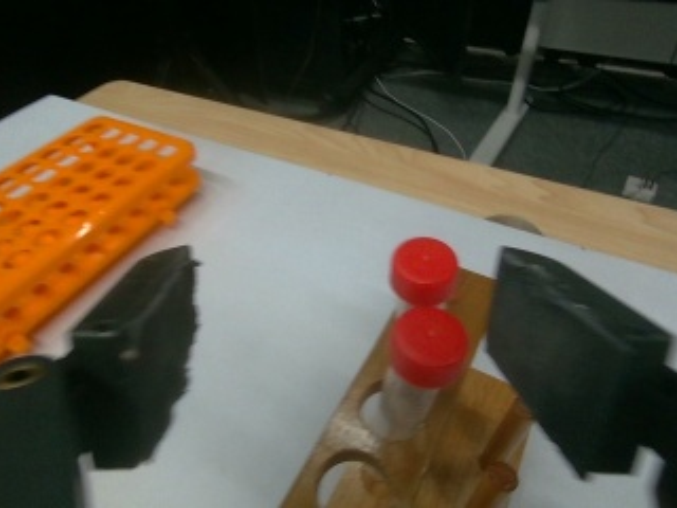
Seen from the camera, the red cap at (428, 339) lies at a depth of 5 inches.
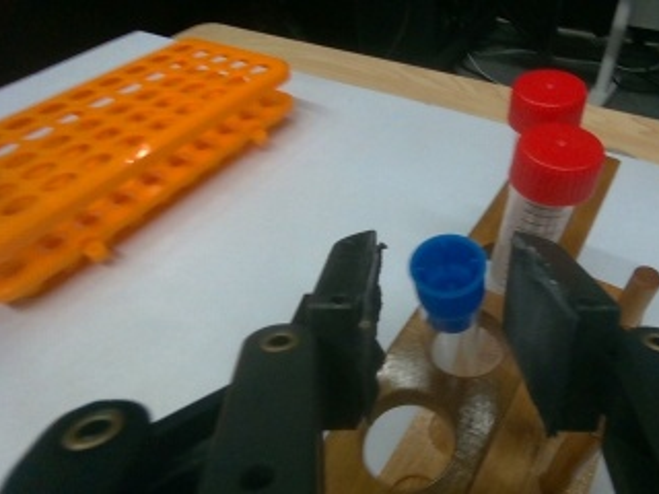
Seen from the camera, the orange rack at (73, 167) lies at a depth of 10 inches.
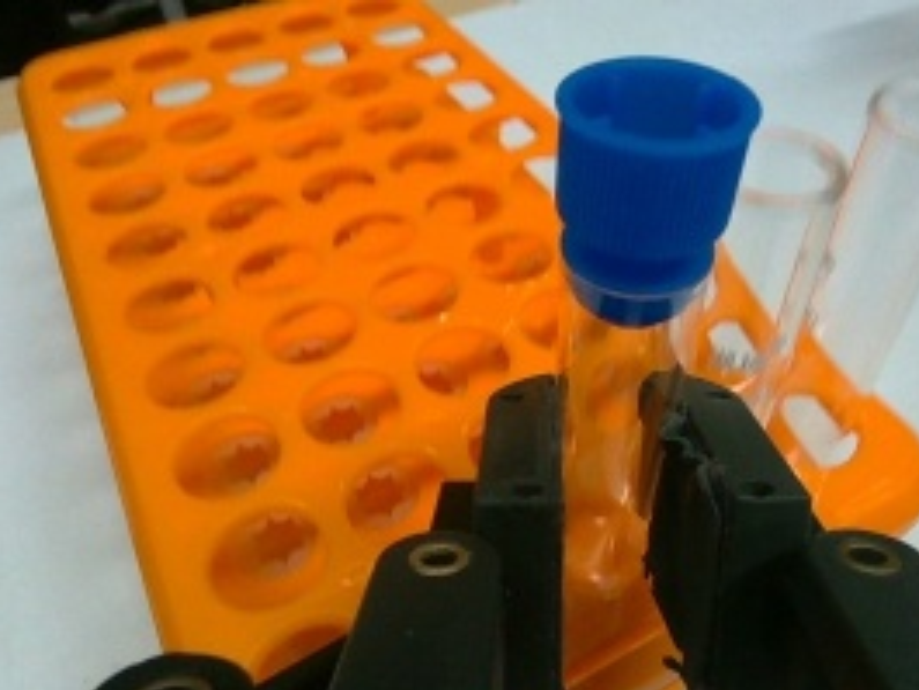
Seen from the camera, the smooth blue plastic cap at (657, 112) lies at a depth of 2 inches.
